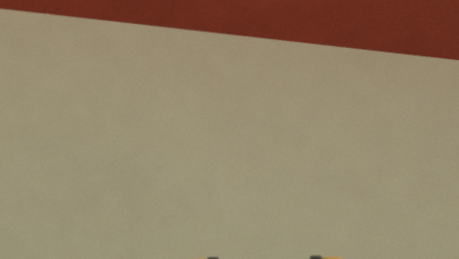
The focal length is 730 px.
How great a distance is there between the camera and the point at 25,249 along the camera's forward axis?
0.503 feet

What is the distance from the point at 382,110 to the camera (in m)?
0.213

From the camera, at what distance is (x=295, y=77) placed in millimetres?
210

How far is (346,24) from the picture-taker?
28.4 cm

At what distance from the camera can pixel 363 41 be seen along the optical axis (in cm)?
29.4

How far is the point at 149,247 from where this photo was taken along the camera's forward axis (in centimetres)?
16.4

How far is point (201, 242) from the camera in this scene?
16.9 cm

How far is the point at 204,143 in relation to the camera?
18.6cm

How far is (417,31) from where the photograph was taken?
29.3cm
